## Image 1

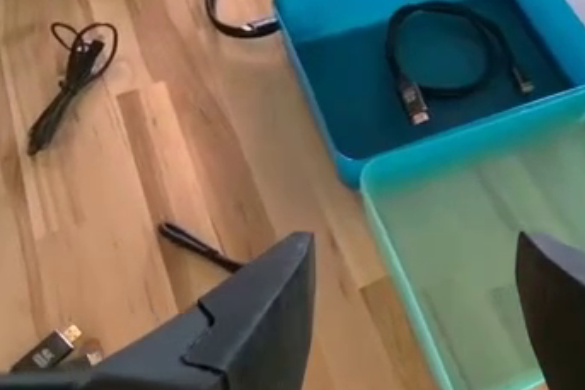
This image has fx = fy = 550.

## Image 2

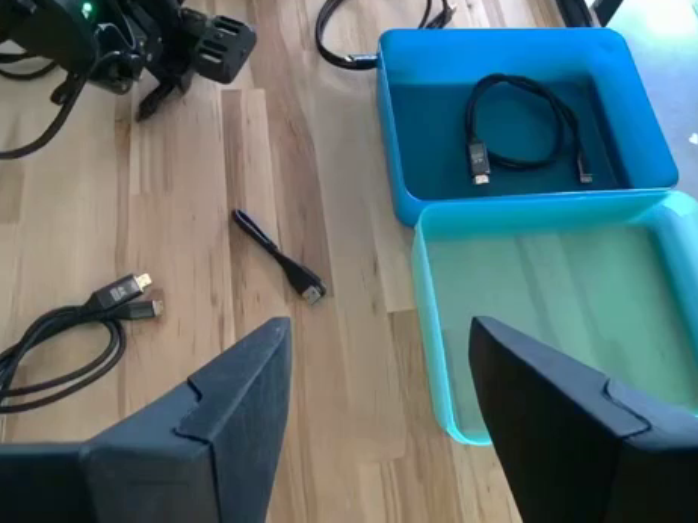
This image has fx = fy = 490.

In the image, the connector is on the left.
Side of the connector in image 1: right.
